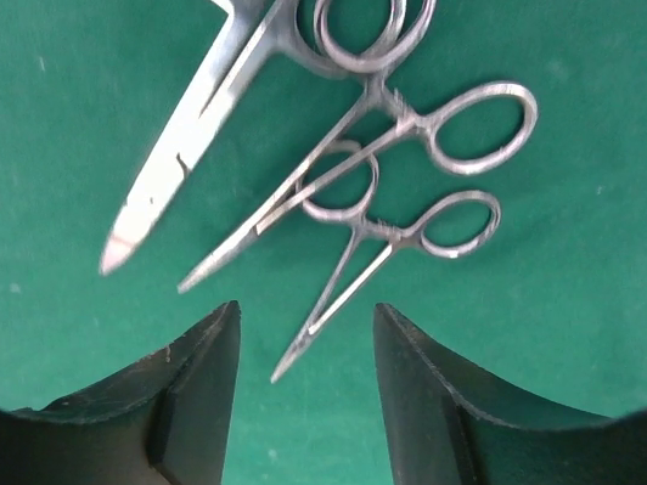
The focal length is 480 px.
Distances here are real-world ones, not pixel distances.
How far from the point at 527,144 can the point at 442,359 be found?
0.229ft

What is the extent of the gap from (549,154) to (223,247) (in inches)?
4.07

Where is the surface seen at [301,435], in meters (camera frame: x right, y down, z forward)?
(-0.012, 0.105, 0.255)

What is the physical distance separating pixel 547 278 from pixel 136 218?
0.467 ft

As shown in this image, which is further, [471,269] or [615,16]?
[471,269]

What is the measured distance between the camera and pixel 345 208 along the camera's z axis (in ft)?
0.49

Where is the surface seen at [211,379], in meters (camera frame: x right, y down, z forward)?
(-0.025, 0.031, 0.106)

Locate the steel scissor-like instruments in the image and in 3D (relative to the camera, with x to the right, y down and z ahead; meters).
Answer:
(313, 191), at (-0.003, -0.015, 0.144)

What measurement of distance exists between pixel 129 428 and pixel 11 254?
0.436 feet

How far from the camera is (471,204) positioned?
0.487 feet

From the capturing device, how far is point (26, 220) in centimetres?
15.1

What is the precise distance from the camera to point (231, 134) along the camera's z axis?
0.13m

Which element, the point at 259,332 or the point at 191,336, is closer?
the point at 191,336

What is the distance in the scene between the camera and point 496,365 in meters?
0.21

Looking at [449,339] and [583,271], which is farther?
[449,339]

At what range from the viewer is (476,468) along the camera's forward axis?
6.0cm

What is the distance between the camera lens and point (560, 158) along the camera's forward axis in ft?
0.45

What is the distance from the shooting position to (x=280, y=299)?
0.587 ft
